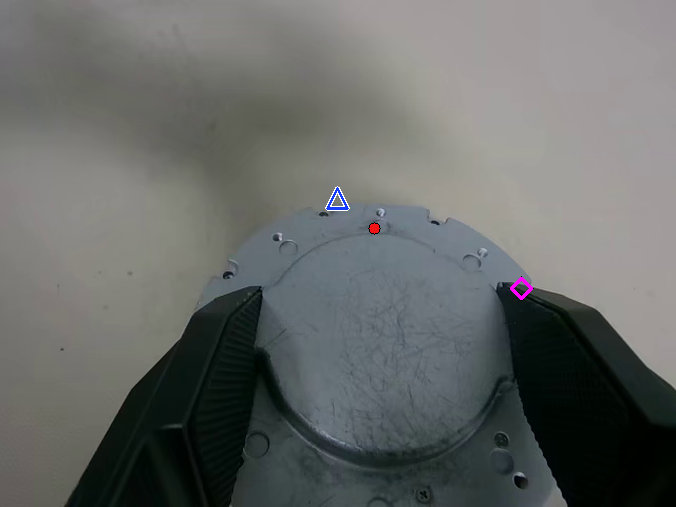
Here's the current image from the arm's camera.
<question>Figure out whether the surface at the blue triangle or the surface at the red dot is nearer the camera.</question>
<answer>the surface at the red dot</answer>
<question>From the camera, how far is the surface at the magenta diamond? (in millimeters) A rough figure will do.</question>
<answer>93 mm</answer>
